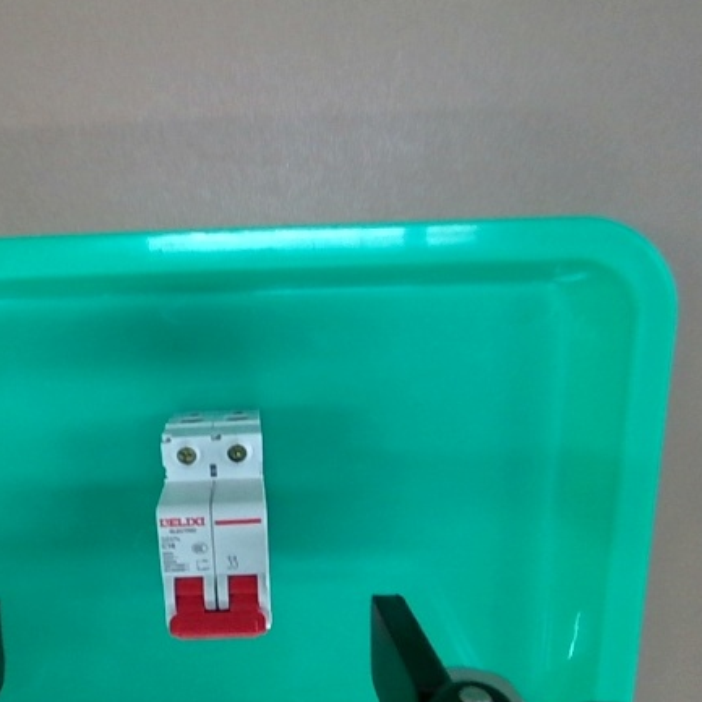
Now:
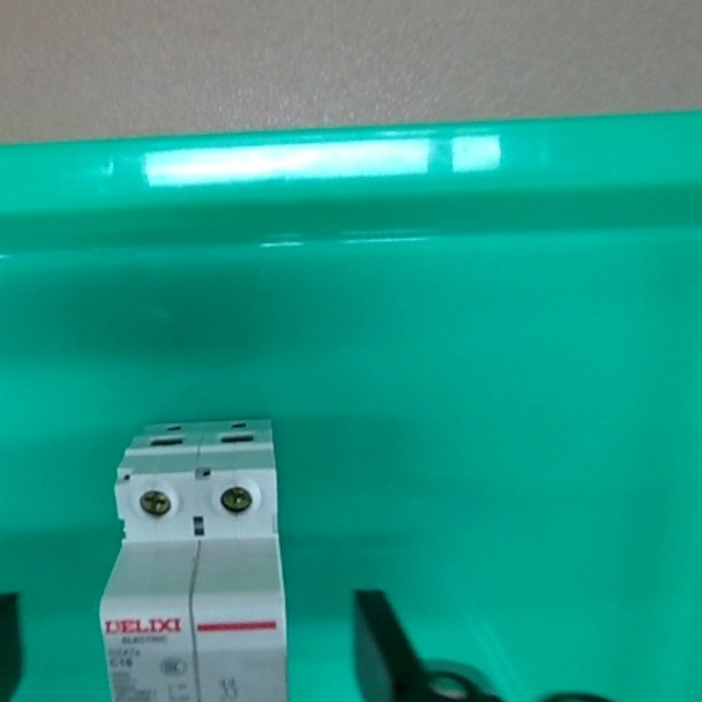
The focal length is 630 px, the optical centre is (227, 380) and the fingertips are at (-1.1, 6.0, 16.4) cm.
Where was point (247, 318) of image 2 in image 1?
[243, 341]
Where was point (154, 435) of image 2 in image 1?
[182, 417]
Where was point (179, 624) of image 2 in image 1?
[204, 521]
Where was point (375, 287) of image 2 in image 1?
[328, 321]
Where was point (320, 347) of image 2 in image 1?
[292, 360]
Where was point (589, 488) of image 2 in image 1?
[476, 455]
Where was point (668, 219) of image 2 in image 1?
[516, 279]
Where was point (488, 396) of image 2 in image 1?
[406, 393]
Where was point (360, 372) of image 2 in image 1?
[319, 376]
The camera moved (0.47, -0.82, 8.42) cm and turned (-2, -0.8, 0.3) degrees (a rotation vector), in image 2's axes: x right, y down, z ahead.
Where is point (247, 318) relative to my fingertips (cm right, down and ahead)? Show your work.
Same point in image 1: (243, 341)
Lens distortion: small
Corrected for the turn = (243, 341) rotated by (2, 0.8, -0.3) degrees = (252, 319)
Disparity in x = 252 - 247 = 5 px, too small to triangulate
Depth ≈ 17.0 cm
Right of the camera = (x - centre x) * depth / focal length = (247 - 227) * 17.0 / 630 = 0.5 cm
Down from the camera = (y - centre y) * depth / focal length = (318 - 380) * 17.0 / 630 = -1.7 cm
From the fingertips = (right, down, depth) - fingertips = (0.5, -1.7, 17.0) - (-1.1, 6.0, 16.4) = (1.6, -7.7, 0.6) cm
Would the fingertips close on that exact spot? no
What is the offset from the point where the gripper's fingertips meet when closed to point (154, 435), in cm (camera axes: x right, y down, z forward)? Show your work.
Same point in image 1: (182, 417)
Lens distortion: small
Corrected for the turn = (182, 417) rotated by (2, 0.8, -0.3) degrees = (191, 395)
Disparity in y = 395 - 435 = -40 px
Pixels from centre = 395 - 380 = 15 px
Depth = (focal length * move down - pixels from centre * move ahead) / disparity = (630 * (-0.82) - 15 * 8.42) / (-40) = (-516.6 - 126.3) / (-40) = -642.9 / (-40) = 16.1 cm
Right of the camera = (x - centre x) * depth / focal length = (154 - 227) * 16.1 / 630 = -1.9 cm
Down from the camera = (y - centre y) * depth / focal length = (435 - 380) * 16.1 / 630 = 1.4 cm
From the fingertips = (right, down, depth) - fingertips = (-1.9, 1.4, 16.1) - (-1.1, 6.0, 16.4) = (-0.8, -4.6, -0.3) cm
Would the fingertips close on that exact spot? no
